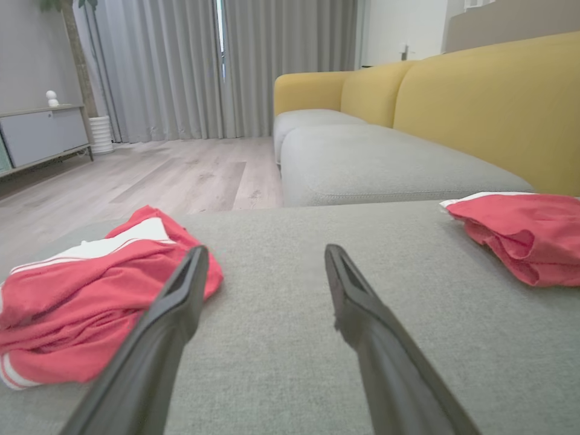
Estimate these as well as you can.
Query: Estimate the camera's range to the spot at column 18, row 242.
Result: 116.0 centimeters.
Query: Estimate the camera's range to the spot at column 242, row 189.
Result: 177.2 centimeters.
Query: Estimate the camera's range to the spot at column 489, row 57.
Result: 97.2 centimeters.
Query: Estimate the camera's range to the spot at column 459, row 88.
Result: 109.3 centimeters.
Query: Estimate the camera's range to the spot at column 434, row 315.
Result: 24.4 centimeters.
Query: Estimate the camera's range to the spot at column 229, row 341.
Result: 22.0 centimeters.
